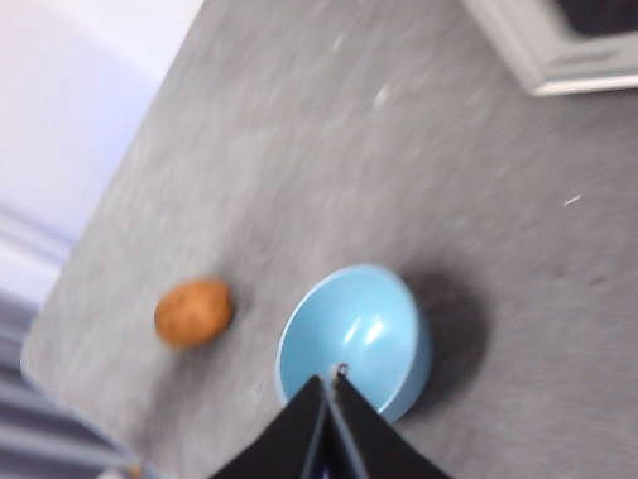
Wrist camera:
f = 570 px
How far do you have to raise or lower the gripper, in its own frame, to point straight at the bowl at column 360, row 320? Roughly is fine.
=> Down 12 centimetres.
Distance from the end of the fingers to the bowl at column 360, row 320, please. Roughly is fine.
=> Approximately 30 centimetres.
